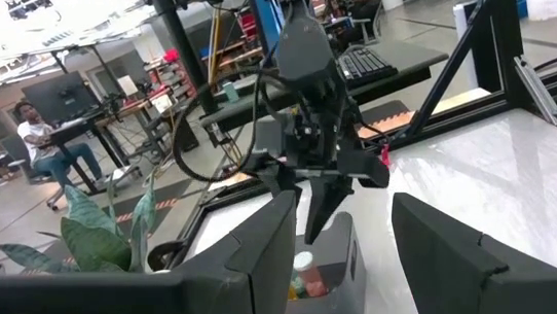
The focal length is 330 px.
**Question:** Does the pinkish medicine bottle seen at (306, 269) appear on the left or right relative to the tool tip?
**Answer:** left

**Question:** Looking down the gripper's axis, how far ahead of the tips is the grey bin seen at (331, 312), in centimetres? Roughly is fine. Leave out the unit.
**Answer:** 16

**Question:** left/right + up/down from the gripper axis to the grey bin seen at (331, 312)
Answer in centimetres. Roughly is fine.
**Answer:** right: 1 and down: 21

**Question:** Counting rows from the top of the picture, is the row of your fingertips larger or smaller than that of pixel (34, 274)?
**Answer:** Smaller

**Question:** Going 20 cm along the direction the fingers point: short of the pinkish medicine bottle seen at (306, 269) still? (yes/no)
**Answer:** Yes

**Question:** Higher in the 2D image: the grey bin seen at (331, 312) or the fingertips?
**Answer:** The fingertips

